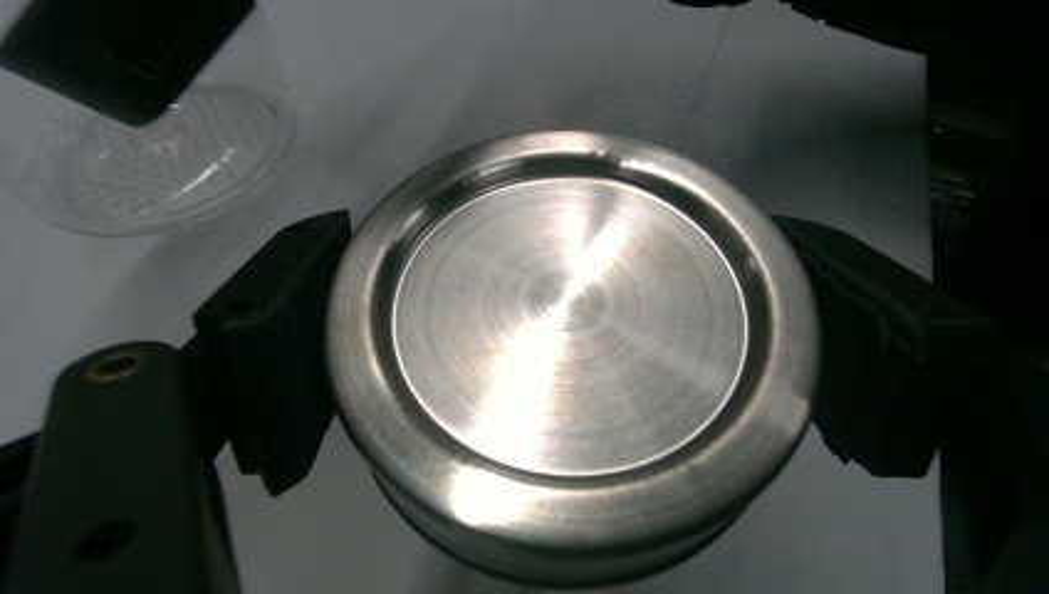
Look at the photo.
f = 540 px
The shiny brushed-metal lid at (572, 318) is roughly 2.7 inches across.
